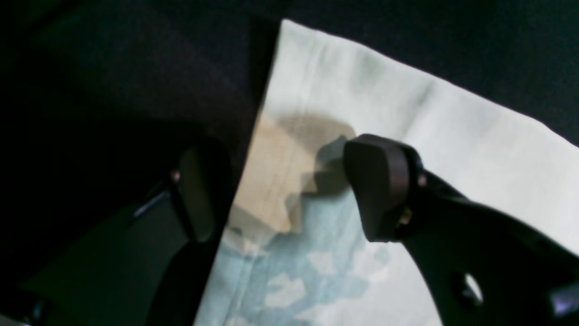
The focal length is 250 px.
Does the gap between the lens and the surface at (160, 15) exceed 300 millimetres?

no

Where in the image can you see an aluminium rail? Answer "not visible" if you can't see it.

not visible

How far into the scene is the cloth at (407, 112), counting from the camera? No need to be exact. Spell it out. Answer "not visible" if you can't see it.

one hundred twenty-two millimetres

